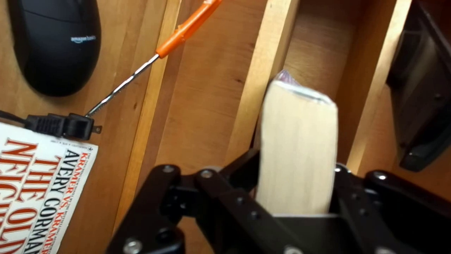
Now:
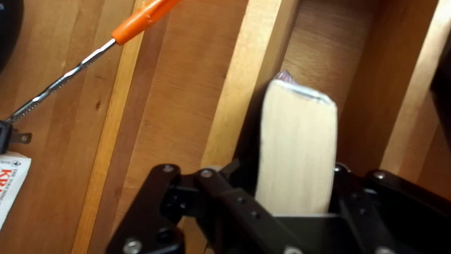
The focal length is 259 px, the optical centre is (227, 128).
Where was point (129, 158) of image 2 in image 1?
[158, 150]
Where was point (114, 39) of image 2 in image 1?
[158, 54]
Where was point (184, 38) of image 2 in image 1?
[201, 48]
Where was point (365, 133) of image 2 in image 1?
[348, 119]
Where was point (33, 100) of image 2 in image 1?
[102, 101]
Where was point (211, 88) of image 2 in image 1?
[225, 89]
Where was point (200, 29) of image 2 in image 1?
[214, 41]
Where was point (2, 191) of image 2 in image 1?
[82, 169]
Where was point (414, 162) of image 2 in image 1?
[392, 144]
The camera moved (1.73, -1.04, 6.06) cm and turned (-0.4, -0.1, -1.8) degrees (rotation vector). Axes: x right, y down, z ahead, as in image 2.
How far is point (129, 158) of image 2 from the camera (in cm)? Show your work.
Same point in image 1: (158, 150)
Lens distortion: small
Without the rotation = (158, 150) rotated by (0.4, 0.1, 1.8) degrees = (158, 146)
Parallax in x = 158 - 129 = 29 px
Pixels from centre = 158 - 227 = -69 px
Depth = (focal length * move right - pixels from centre * move ahead) / parallax = (259 * 1.73 - (-69) * 6.06) / 29 = (448.07 - (-418.14)) / 29 = 866.21 / 29 = 29.9 cm
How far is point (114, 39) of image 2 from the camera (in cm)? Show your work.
Same point in image 1: (158, 54)
Lens distortion: small
Without the rotation = (158, 54) rotated by (0.4, 0.1, 1.8) degrees = (161, 50)
Parallax in x = 161 - 114 = 47 px
Pixels from centre = 161 - 227 = -66 px
Depth = (focal length * move right - pixels from centre * move ahead) / parallax = (259 * 1.73 - (-66) * 6.06) / 47 = (448.07 - (-399.96)) / 47 = 848.03 / 47 = 18.0 cm
